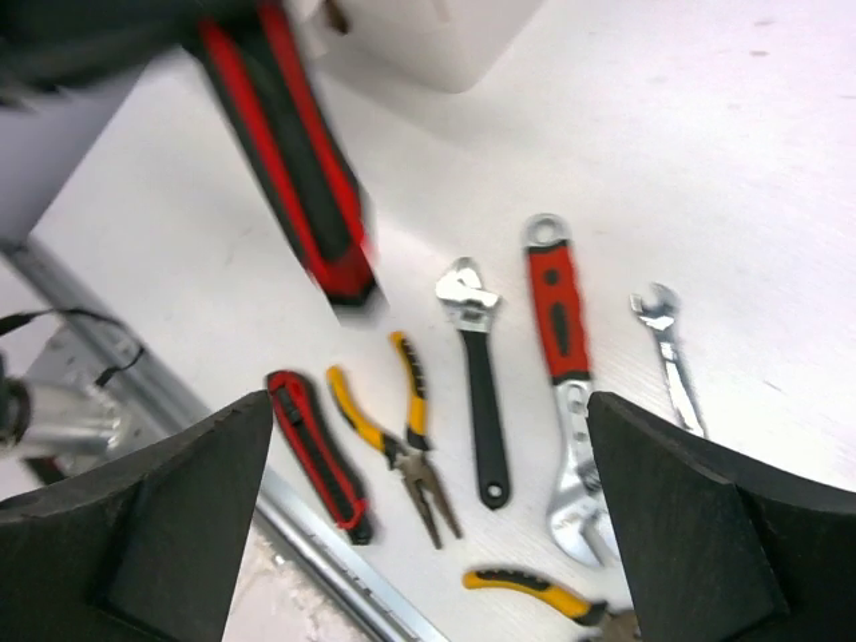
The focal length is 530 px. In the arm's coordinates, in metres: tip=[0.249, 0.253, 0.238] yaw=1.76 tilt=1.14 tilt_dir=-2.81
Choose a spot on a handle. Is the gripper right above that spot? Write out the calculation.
Handle: pixel (491, 468)
Going straight down, the gripper lands at: (535, 446)
Gap right in the image ≈ -0.031 m
Gap up in the image ≈ -0.015 m
Image right, in the arm's axes = (cos(yaw), sin(yaw)) = (cos(1.76), sin(1.76)) = (-0.188, 0.982)
Image up, in the arm's axes = (-sin(yaw), cos(yaw)) = (-0.982, -0.188)
Move = gap right × image right + gap up × image up = -0.031 × (-0.188, 0.982) + (-0.015) × (-0.982, -0.188) = (0.021, -0.028) m
Goal = tip + move = (0.249, 0.253) + (0.021, -0.028) = (0.270, 0.225) m
Length of the move = √(0.021² + (-0.028)²) = 0.035 m
Lined up (within 0.02 m)? 0.035 ≥ 0.02, so no
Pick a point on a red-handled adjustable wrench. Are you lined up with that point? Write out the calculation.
Red-handled adjustable wrench: pixel (578, 515)
Going straight down, the gripper lands at: (535, 446)
Gap right in the image ≈ 0.028 m
Gap up in the image ≈ -0.046 m
Image right, in the arm's axes = (cos(yaw), sin(yaw)) = (cos(1.76), sin(1.76)) = (-0.188, 0.982)
Image up, in the arm's axes = (-sin(yaw), cos(yaw)) = (-0.982, -0.188)
Move = gap right × image right + gap up × image up = 0.028 × (-0.188, 0.982) + (-0.046) × (-0.982, -0.188) = (0.040, 0.036) m
Goal = tip + move = (0.249, 0.253) + (0.040, 0.036) = (0.289, 0.289) m
Length of the move = √(0.040² + 0.036²) = 0.054 m
Lined up (within 0.02 m)? 0.054 ≥ 0.02, so no
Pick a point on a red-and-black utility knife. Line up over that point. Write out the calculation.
Red-and-black utility knife: pixel (337, 484)
Going straight down, the gripper lands at: (535, 446)
Gap right in the image ≈ -0.147 m
Gap up in the image ≈ -0.025 m
Image right, in the arm's axes = (cos(yaw), sin(yaw)) = (cos(1.76), sin(1.76)) = (-0.188, 0.982)
Image up, in the arm's axes = (-sin(yaw), cos(yaw)) = (-0.982, -0.188)
Move = gap right × image right + gap up × image up = -0.147 × (-0.188, 0.982) + (-0.025) × (-0.982, -0.188) = (0.052, -0.140) m
Goal = tip + move = (0.249, 0.253) + (0.052, -0.140) = (0.301, 0.113) m
Length of the move = √(0.052² + (-0.140)²) = 0.149 m
Lined up before moving (within 0.02 m)? 0.149 ≥ 0.02, so no
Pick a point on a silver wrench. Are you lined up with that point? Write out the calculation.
Silver wrench: pixel (661, 314)
Going straight down, the gripper lands at: (535, 446)
Gap right in the image ≈ 0.095 m
Gap up in the image ≈ 0.088 m
Image right, in the arm's axes = (cos(yaw), sin(yaw)) = (cos(1.76), sin(1.76)) = (-0.188, 0.982)
Image up, in the arm's axes = (-sin(yaw), cos(yaw)) = (-0.982, -0.188)
Move = gap right × image right + gap up × image up = 0.095 × (-0.188, 0.982) + 0.088 × (-0.982, -0.188) = (-0.104, 0.077) m
Goal = tip + move = (0.249, 0.253) + (-0.104, 0.077) = (0.145, 0.330) m
Length of the move = √((-0.104)² + 0.077²) = 0.129 m
Lined up (within 0.02 m)? 0.129 ≥ 0.02, so no
